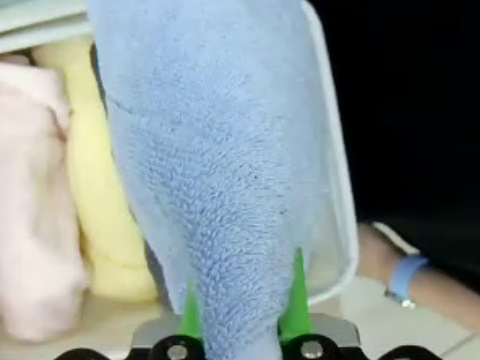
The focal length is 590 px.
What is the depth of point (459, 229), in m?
0.409
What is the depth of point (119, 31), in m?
0.157
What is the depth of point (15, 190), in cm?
38.1
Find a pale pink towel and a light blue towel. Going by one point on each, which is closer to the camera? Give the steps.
Pale pink towel: pixel (18, 197), depth ≈ 38.2 cm
Light blue towel: pixel (193, 68), depth ≈ 14.5 cm
Compare the depths: 14.5 < 38.2
Closer: light blue towel
